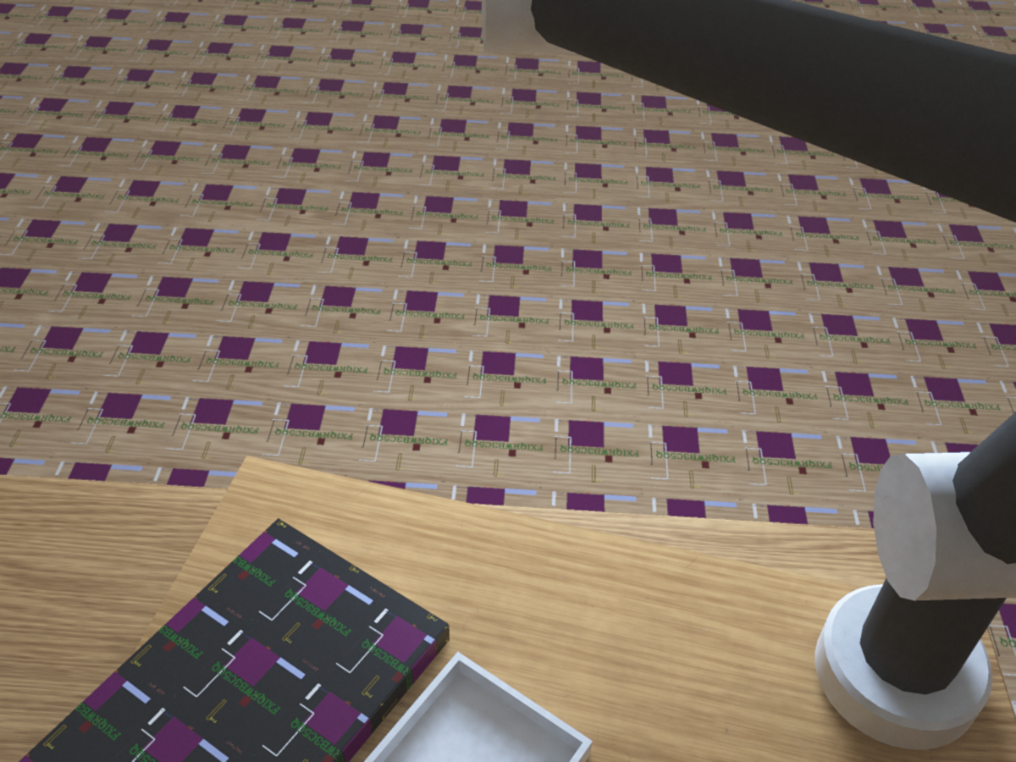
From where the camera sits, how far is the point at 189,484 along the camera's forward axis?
76.85 inches

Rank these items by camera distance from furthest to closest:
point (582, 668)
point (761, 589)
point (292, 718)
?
point (761, 589)
point (582, 668)
point (292, 718)

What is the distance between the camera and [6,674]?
0.72m

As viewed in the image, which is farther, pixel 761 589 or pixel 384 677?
pixel 761 589

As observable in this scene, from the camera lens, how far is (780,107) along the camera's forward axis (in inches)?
20.87

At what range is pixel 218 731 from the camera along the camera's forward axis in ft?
2.20

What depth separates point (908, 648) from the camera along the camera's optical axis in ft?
2.16

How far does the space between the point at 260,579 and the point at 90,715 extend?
0.14m

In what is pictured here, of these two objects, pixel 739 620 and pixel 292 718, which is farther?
pixel 739 620

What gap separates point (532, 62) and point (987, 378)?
1.65 metres

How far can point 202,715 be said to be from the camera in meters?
0.68

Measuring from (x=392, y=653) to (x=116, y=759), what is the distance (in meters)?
0.18

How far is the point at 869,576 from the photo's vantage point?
79.4 centimetres

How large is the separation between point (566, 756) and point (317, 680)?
6.83 inches

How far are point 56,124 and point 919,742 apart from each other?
110.01 inches

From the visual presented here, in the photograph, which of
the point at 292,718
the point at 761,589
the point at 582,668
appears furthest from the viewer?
the point at 761,589

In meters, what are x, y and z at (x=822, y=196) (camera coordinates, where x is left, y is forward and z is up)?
(-0.813, 2.678, 0.476)

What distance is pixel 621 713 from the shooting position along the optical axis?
70.8 cm

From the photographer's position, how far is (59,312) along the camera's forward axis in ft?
7.51

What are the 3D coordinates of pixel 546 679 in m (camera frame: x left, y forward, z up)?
(-0.027, 0.725, -0.209)

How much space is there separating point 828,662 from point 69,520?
57.8cm

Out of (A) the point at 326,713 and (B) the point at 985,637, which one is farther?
(B) the point at 985,637

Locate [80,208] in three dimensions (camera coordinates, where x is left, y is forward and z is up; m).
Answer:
(1.057, 2.565, 0.426)
